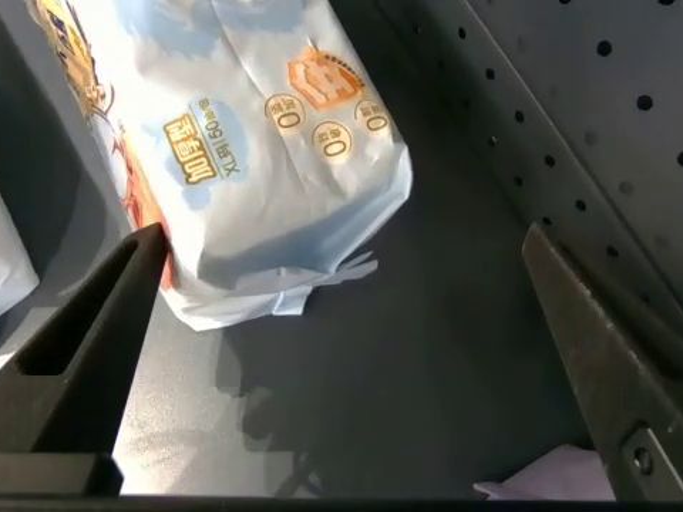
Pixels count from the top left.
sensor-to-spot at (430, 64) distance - 10.3 inches
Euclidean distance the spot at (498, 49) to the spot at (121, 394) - 8.8 inches
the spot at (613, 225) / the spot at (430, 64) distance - 5.0 inches
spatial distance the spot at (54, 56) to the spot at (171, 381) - 6.6 inches
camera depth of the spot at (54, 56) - 8.4 inches
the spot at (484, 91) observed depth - 9.7 inches
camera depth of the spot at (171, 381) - 7.6 inches
